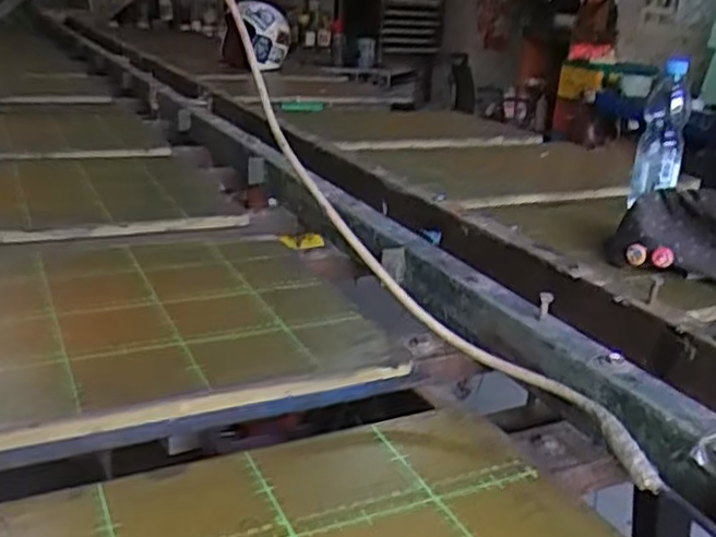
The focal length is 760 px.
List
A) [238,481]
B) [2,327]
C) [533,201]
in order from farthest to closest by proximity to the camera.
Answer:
[533,201]
[2,327]
[238,481]

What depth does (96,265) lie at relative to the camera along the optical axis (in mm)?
891

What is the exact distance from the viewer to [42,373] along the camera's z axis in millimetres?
646

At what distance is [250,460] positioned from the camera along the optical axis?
0.540 metres

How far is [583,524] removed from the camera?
498 millimetres

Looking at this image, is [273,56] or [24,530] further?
[273,56]

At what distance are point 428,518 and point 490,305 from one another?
0.286 m

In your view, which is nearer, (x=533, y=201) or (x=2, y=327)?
(x=2, y=327)

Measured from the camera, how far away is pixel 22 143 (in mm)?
1566

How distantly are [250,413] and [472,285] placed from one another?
9.80 inches

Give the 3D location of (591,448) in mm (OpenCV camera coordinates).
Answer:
(188, 145, 617)

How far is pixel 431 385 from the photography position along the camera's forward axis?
76.4 cm

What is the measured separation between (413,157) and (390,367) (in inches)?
39.18

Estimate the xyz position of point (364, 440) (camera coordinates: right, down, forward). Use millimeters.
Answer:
(5, 130, 576)

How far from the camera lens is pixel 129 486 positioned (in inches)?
20.03

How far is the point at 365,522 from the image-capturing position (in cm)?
49.0

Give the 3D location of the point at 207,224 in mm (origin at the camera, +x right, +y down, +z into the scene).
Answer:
(-212, -62, 1076)

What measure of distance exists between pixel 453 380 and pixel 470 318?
2.62 inches

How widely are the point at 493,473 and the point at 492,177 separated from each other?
45.32 inches

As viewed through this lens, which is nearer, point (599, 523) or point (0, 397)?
point (599, 523)

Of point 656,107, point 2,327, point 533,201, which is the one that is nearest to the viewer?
point 2,327

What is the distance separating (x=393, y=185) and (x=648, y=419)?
2.259ft

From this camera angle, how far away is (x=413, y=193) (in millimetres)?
1100
